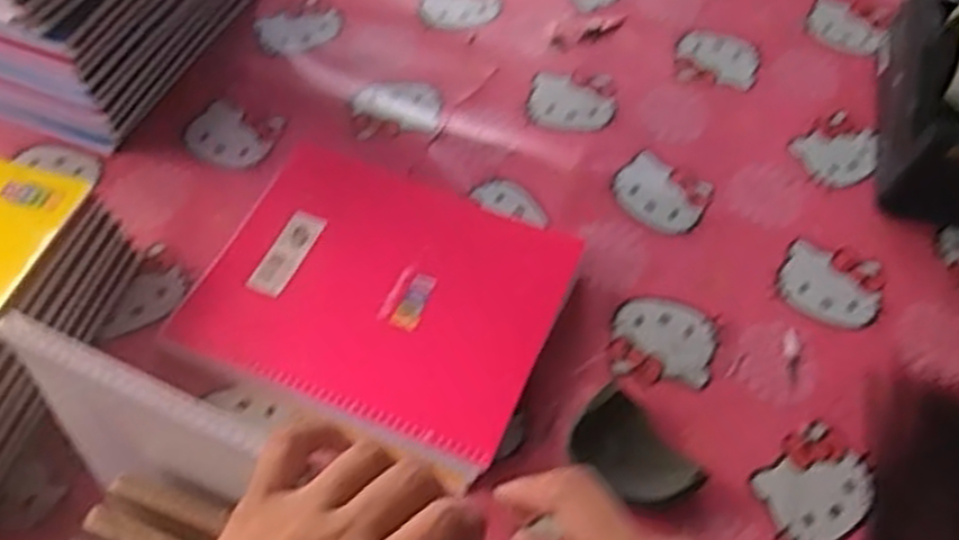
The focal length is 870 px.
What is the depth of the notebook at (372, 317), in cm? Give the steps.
Endpoints: (239, 227), (532, 370)
Physical size ≈ 24.2 cm
Size in pixels = √((532 - 239)² + (370 - 227)²) = 326 px
Distance = focal length · physical size / size in pixels = 870 · 24.2 / 326 = 64.6 cm
